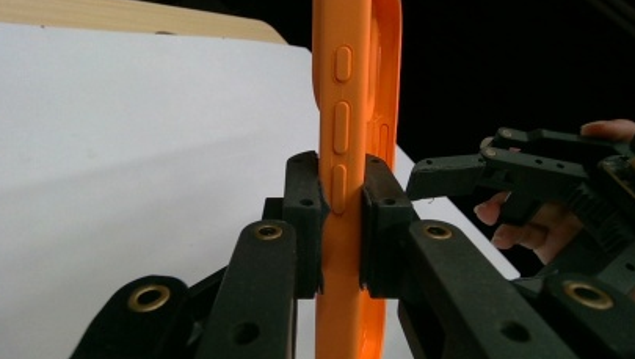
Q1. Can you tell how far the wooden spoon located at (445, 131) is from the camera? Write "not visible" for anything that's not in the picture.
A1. not visible

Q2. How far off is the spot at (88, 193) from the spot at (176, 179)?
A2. 62 millimeters

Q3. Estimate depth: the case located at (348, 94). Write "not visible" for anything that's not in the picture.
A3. 86 millimeters

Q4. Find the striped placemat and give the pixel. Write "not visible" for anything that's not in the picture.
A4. not visible

